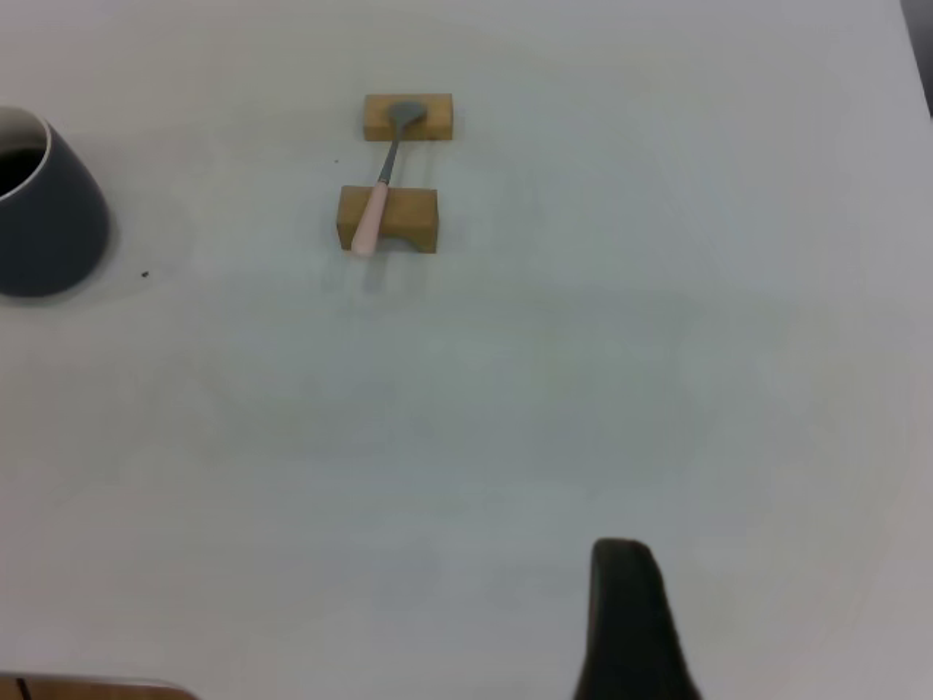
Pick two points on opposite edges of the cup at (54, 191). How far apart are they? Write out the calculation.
Physical size ≈ 9.8 cm
Edge pixels: (54, 130), (54, 293)
Size in the image = 293 - 130 = 163 px
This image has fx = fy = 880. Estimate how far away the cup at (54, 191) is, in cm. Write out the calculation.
Depth = focal length · physical size / size in the image = 880 · 9.8 / 163 = 52.9 cm
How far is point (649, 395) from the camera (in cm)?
51.5
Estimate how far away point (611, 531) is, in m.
0.48
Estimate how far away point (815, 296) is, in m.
0.55
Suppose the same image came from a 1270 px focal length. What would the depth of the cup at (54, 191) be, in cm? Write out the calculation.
Depth = focal length · physical size / size in the image = 1270 · 9.8 / 163 = 76.4 cm
